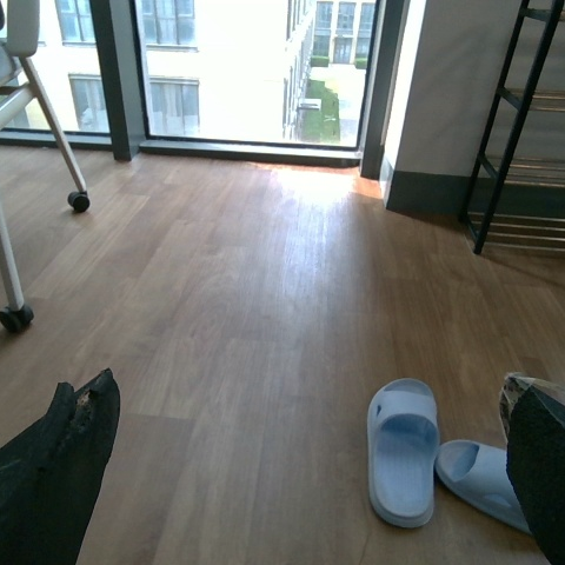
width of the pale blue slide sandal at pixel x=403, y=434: 9 centimeters
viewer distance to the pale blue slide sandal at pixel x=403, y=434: 66 centimeters
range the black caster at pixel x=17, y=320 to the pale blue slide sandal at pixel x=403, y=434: 69 centimeters
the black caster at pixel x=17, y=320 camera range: 86 centimeters
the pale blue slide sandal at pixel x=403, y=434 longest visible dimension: 21 centimeters
